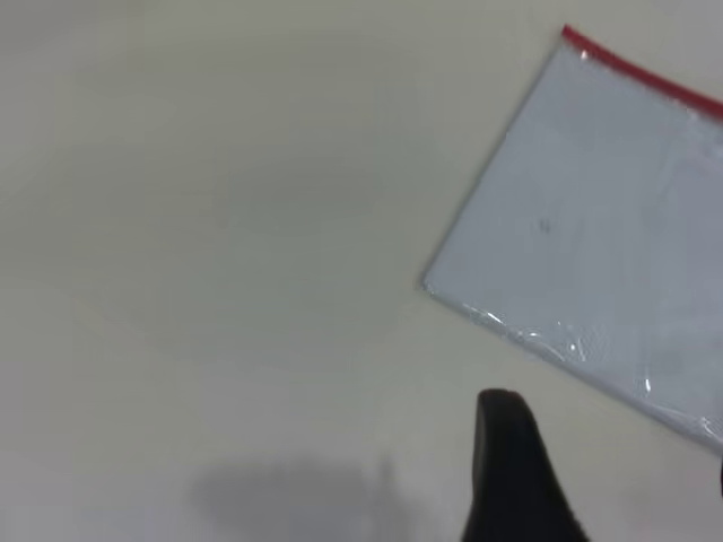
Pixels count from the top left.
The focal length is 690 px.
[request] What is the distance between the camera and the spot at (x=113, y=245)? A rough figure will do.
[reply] It's 458 millimeters away.
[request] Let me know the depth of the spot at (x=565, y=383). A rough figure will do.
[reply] 444 millimeters from the camera.
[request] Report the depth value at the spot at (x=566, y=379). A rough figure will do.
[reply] Approximately 444 millimeters.
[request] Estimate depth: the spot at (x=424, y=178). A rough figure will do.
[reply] Maybe 487 millimeters.
